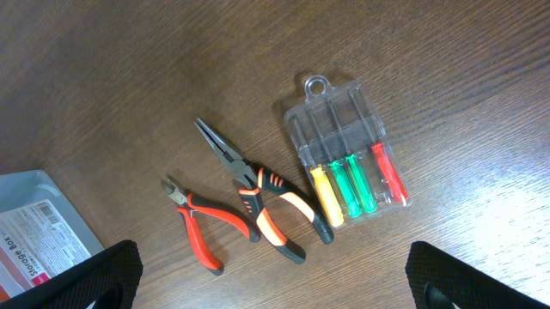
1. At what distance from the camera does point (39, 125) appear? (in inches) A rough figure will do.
It's roughly 12 in from the lens.
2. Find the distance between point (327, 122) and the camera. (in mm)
240 mm from the camera.
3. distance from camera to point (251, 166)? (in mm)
258 mm or so.
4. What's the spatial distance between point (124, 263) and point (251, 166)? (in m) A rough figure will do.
Best guess: 0.18 m.
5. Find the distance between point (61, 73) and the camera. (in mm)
About 293 mm.
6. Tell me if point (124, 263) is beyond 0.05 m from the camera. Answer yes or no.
Yes
